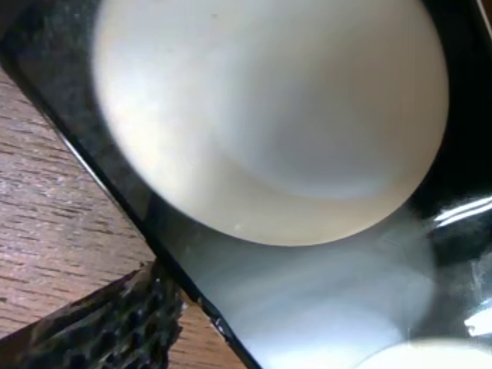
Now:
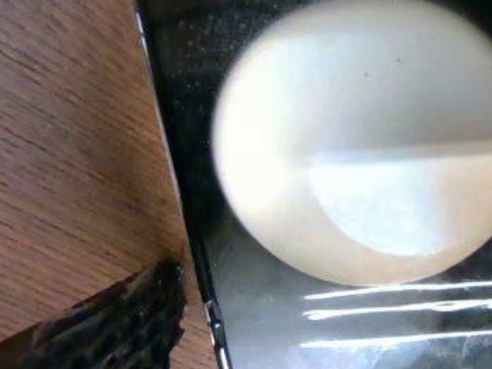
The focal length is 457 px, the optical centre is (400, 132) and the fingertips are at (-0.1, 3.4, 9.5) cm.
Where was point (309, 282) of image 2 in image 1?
[278, 252]
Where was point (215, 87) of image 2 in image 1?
[88, 87]
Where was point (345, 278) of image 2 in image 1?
[310, 237]
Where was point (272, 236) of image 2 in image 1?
[215, 215]
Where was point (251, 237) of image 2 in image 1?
[198, 223]
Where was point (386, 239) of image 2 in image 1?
[329, 181]
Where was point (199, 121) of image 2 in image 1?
[93, 126]
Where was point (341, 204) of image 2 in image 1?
[262, 159]
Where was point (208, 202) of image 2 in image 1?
[144, 204]
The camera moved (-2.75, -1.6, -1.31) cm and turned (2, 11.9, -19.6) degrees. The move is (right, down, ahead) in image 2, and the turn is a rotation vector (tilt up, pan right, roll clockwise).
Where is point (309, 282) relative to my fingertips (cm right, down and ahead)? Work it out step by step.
In image 1: (278, 252)
Lens distortion: small
Corrected for the turn = (278, 252) rotated by (-2, -11.9, 19.6) degrees = (128, 211)
Disparity in x = 128 - 309 = -181 px
Pixels from centre = 128 - 400 = -272 px
Depth = (focal length * move right - pixels from centre * move ahead) / disparity = (457 * (-2.75) - (-272) * (-1.31)) / (-181) = (-1256.75 - 356.32) / (-181) = -1613.07 / (-181) = 8.9 cm
Right of the camera = (x - centre x) * depth / focal length = (309 - 400) * 8.9 / 457 = -1.8 cm
Down from the camera = (y - centre y) * depth / focal length = (282 - 132) * 8.9 / 457 = 2.9 cm
From the fingertips = (right, down, depth) - fingertips = (-1.8, 2.9, 8.9) - (-0.1, 3.4, 9.5) = (-1.7, -0.5, -0.6) cm
Would closing now pinch that exact spot? yes
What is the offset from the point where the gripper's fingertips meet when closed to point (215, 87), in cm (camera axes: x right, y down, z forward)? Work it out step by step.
In image 1: (88, 87)
Lens distortion: small
Corrected for the turn = (88, 87) rotated by (-2, -11.9, 19.6) degrees = (-32, -42)
Disparity in x = -32 - 215 = -247 px
Pixels from centre = -32 - 400 = -432 px
Depth = (focal length * move right - pixels from centre * move ahead) / disparity = (457 * (-2.75) - (-432) * (-1.31)) / (-247) = (-1256.75 - 565.92) / (-247) = -1822.67 / (-247) = 7.4 cm
Right of the camera = (x - centre x) * depth / focal length = (215 - 400) * 7.4 / 457 = -3.0 cm
Down from the camera = (y - centre y) * depth / focal length = (87 - 132) * 7.4 / 457 = -0.7 cm
From the fingertips = (right, down, depth) - fingertips = (-3.0, -0.7, 7.4) - (-0.1, 3.4, 9.5) = (-2.9, -4.1, -2.1) cm
Would closing now pinch that exact spot? no
